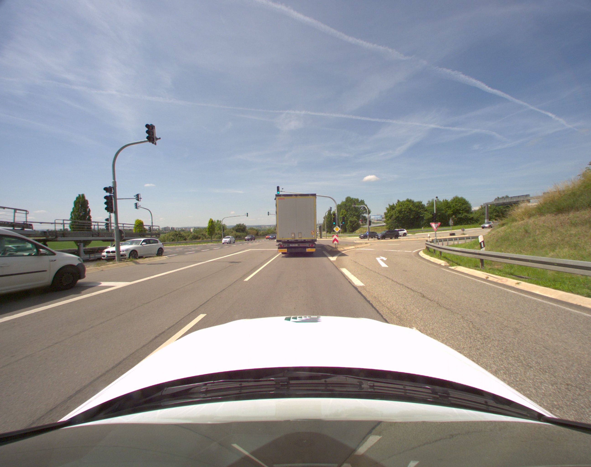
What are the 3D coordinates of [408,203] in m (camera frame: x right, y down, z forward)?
(31.90, -8.34, 64.90)

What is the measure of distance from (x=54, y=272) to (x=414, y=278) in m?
10.4

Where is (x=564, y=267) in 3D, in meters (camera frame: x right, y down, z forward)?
(6.33, 0.83, 5.28)

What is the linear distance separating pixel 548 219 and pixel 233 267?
50.2 ft

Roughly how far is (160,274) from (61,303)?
3.53 metres

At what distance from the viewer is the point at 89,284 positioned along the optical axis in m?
6.87

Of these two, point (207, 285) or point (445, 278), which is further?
point (445, 278)

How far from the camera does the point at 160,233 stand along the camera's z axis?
23.0m

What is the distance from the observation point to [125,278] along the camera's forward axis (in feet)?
25.1

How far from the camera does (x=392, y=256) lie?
14.5m

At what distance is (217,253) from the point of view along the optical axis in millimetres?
17362

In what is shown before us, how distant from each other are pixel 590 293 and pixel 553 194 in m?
12.5

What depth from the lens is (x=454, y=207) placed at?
214ft

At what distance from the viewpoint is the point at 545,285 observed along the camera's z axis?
5504mm

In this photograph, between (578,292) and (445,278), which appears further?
(445,278)

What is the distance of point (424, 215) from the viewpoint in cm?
6621

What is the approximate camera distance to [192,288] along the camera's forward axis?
244 inches

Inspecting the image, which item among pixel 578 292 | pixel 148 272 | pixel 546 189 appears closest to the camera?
pixel 578 292

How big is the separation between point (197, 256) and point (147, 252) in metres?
3.96

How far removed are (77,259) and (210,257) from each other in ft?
26.9

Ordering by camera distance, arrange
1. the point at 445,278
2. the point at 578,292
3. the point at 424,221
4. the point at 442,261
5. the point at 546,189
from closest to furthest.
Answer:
the point at 578,292, the point at 445,278, the point at 442,261, the point at 546,189, the point at 424,221

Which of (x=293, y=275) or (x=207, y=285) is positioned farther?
(x=293, y=275)

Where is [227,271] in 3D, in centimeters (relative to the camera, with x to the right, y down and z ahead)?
(-290, 156, 884)
